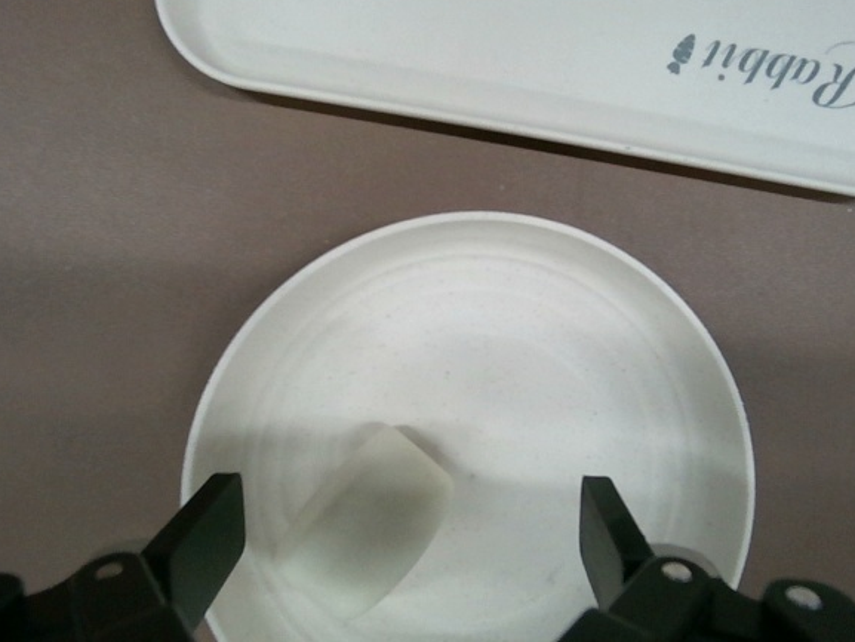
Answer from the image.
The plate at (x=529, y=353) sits 8cm from the gripper's fingertips.
